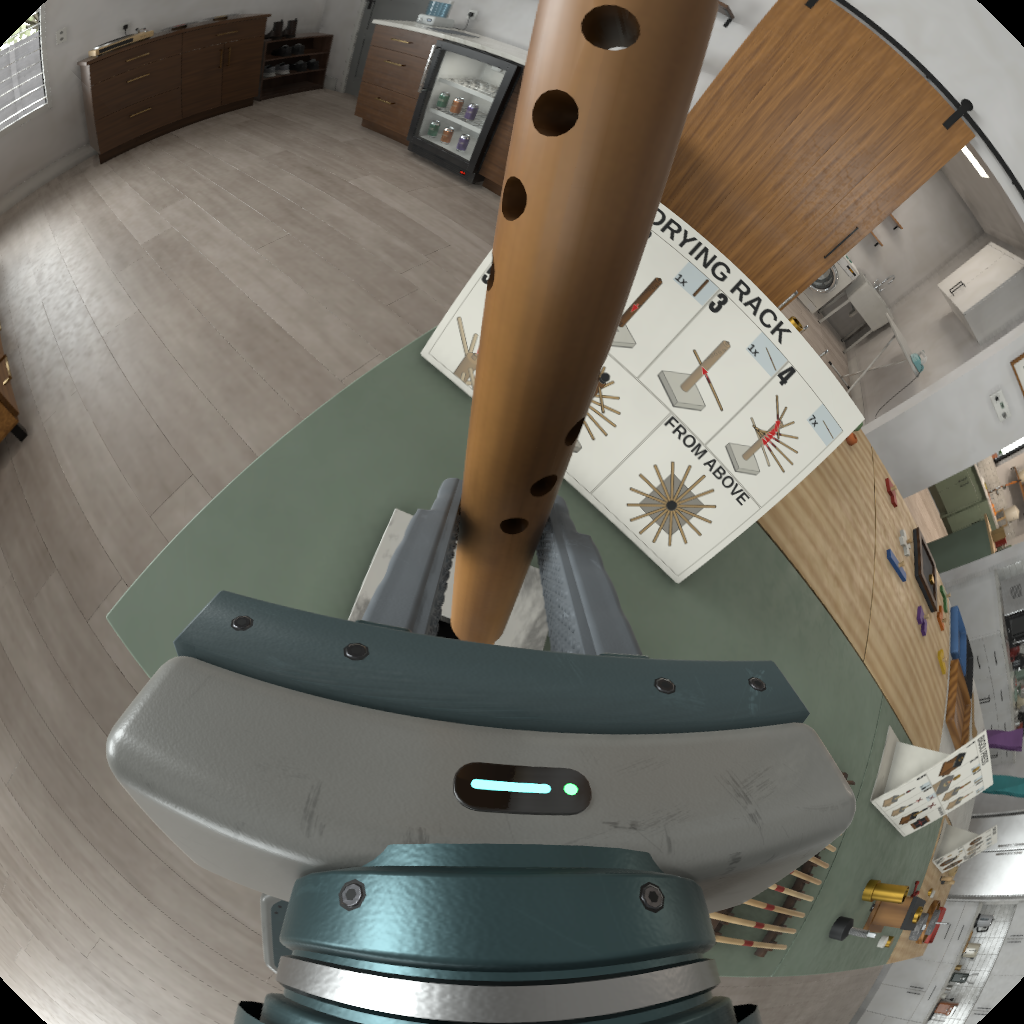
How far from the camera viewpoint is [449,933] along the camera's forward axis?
24 millimetres

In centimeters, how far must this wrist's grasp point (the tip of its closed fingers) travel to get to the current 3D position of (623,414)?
26.8

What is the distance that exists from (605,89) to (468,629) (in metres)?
0.25

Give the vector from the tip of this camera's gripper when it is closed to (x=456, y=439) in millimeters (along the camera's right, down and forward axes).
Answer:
(-55, -77, 239)

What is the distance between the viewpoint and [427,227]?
1.72 m

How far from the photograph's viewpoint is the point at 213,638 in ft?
0.20

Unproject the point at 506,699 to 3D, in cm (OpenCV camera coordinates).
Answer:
(-0.1, 3.1, 6.5)

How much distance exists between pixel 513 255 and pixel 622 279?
2.6 cm

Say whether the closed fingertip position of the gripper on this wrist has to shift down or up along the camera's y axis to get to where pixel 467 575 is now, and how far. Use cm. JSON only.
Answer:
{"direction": "down", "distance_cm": 3.2}

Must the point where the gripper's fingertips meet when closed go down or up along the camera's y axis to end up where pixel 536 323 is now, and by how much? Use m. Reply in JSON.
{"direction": "up", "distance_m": 0.043}

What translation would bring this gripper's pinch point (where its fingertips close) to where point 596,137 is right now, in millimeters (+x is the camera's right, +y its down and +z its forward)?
(22, -70, -152)

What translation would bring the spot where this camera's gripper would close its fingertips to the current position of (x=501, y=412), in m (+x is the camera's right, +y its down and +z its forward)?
(0.002, -0.027, -0.090)

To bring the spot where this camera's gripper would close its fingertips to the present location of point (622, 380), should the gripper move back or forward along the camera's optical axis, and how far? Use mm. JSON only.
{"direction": "forward", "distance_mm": 200}

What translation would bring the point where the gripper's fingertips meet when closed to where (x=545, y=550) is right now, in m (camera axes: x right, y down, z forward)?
(0.019, 0.018, -0.037)

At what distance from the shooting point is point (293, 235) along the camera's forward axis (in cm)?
142.9

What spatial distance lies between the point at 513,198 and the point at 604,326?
0.04m

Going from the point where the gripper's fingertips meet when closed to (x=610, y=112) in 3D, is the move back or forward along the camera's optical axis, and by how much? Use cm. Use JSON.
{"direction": "back", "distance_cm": 15.7}

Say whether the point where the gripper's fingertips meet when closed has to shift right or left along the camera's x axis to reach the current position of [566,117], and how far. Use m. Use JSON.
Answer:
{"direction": "right", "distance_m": 0.018}

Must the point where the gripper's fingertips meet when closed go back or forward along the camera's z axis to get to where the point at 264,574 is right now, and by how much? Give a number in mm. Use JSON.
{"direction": "forward", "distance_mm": 121}

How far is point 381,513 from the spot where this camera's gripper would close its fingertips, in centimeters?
21.8
